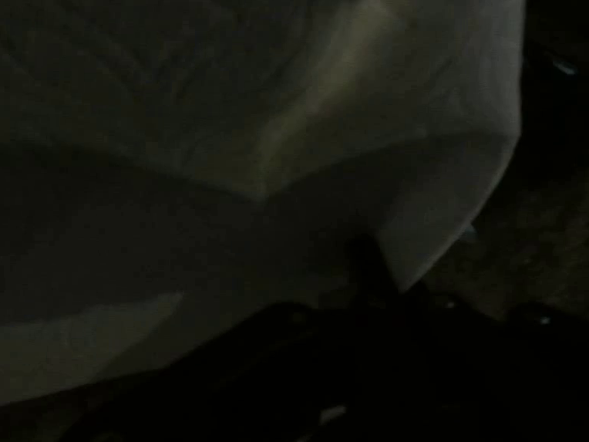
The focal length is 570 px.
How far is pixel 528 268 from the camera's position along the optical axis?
212 millimetres

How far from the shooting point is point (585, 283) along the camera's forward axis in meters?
0.234

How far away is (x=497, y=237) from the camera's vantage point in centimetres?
18.9

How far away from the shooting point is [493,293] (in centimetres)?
22.5

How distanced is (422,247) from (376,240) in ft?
0.040

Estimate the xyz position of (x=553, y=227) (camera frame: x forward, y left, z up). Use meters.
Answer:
(0.192, -0.086, -0.002)

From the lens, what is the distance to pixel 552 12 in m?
0.119

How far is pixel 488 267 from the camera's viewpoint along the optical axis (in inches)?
8.11

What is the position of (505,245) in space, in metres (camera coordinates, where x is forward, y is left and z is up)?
(0.195, -0.072, -0.008)

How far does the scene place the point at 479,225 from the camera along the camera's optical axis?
181mm

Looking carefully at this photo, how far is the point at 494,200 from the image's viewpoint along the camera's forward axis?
17.1 centimetres
